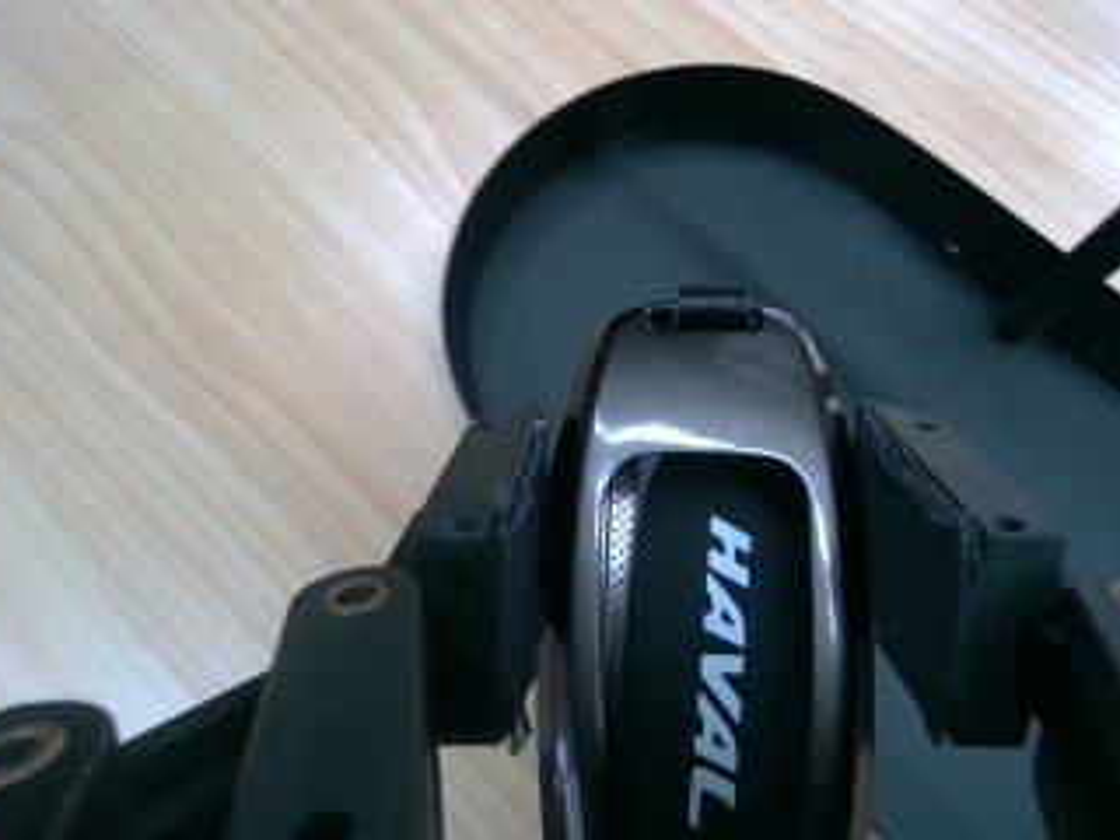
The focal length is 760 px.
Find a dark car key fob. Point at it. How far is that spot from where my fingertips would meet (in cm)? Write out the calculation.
Where the fingertips would meet: at (695, 463), depth: about 11.2 cm
Dark car key fob: at (705, 670), depth: about 8.0 cm
Forward = object depth - fingertip depth = 8.0 - 11.2 = -3.2 cm
Right of the fingertips: about -0.2 cm
Down from the fingertips: about 2.0 cm
Total distance = sqrt(forward^2 + right^2 + down^2) = sqrt((-3.2)^2 + (-0.2)^2 + 2.0^2) = 3.8 cm
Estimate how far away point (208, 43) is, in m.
0.285
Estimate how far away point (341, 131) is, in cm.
27.2
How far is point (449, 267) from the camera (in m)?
0.226
